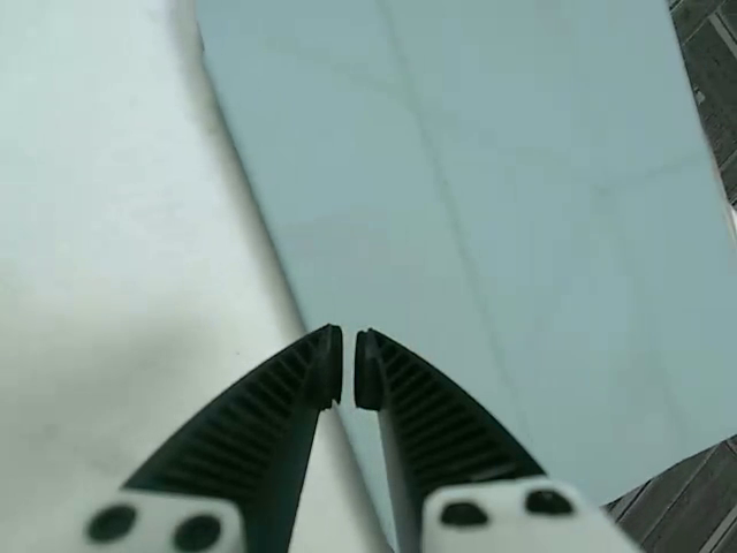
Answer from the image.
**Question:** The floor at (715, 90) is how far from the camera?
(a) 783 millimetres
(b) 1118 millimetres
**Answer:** b

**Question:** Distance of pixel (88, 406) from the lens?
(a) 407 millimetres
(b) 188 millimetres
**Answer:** b

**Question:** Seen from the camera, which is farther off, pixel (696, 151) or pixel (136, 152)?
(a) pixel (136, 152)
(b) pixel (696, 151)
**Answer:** b

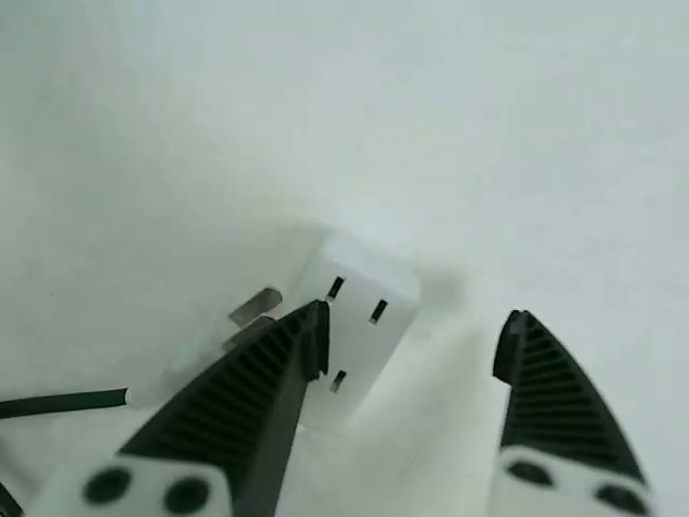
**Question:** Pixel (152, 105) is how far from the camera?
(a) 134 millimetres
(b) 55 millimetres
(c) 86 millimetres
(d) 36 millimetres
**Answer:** a

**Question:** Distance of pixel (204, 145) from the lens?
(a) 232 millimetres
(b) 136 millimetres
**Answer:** b

